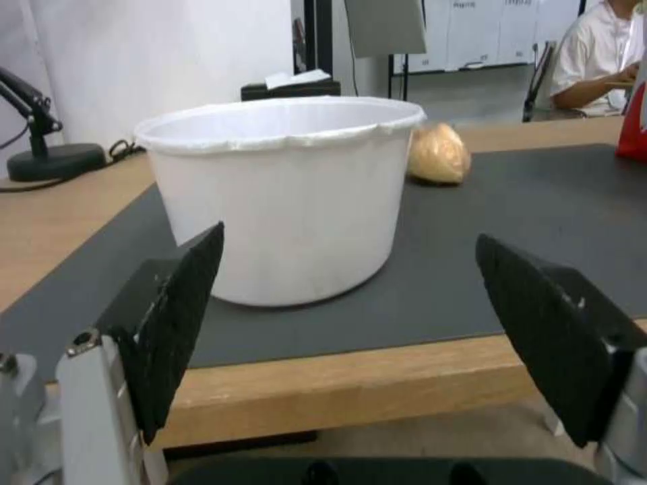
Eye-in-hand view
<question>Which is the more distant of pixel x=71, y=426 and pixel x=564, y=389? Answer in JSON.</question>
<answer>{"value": "pixel x=564, y=389"}</answer>
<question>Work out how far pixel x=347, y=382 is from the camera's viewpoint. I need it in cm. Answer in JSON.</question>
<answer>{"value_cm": 18.8}</answer>
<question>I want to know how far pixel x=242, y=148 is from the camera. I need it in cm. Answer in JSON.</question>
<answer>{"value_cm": 17.7}</answer>
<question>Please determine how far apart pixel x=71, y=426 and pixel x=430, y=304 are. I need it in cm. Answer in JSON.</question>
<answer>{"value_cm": 21.4}</answer>
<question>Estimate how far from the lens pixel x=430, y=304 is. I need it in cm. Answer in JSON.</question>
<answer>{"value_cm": 23.5}</answer>
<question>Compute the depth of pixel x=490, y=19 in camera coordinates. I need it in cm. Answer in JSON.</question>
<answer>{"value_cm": 264.1}</answer>
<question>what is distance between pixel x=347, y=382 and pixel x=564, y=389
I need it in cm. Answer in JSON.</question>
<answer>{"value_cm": 12.0}</answer>
